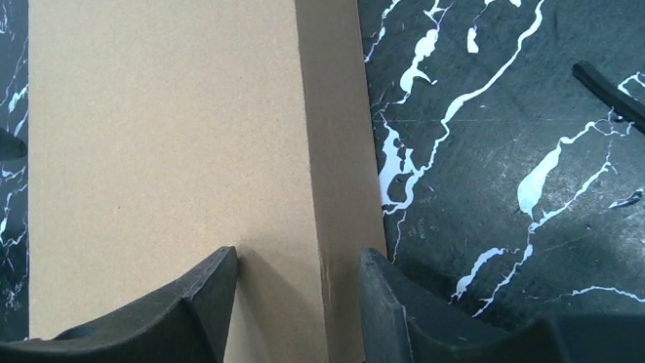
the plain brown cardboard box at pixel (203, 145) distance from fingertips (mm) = 56
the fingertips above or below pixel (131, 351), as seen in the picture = above
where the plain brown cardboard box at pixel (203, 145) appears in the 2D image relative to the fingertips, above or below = above
